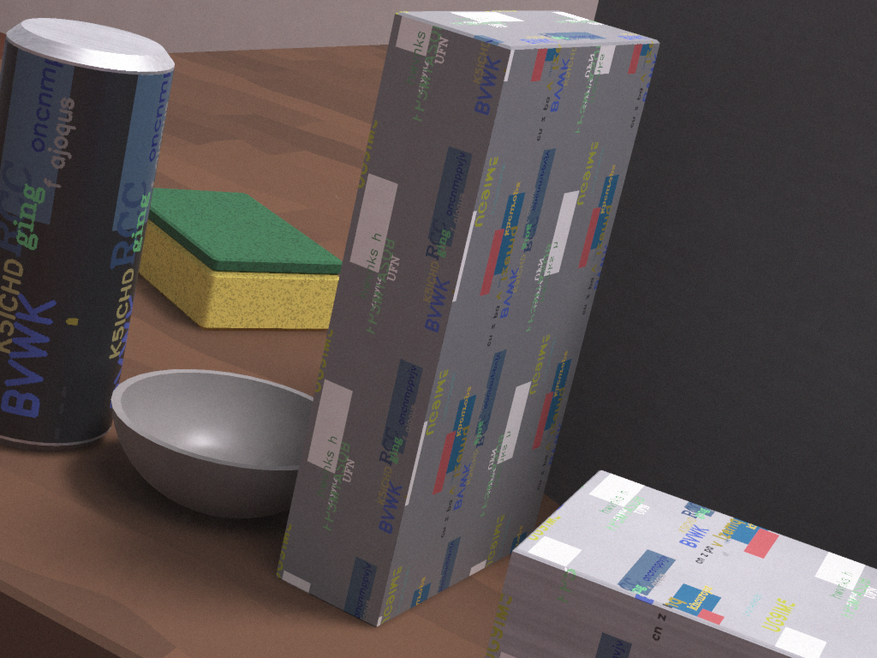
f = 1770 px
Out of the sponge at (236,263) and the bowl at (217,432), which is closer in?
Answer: Going with the bowl.
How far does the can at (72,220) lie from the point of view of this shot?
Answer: The depth is 0.552 m.
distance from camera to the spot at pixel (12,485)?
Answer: Maybe 0.553 m.
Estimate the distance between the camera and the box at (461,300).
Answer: Somewhere near 0.489 m.
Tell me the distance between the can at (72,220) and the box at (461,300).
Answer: About 0.138 m.
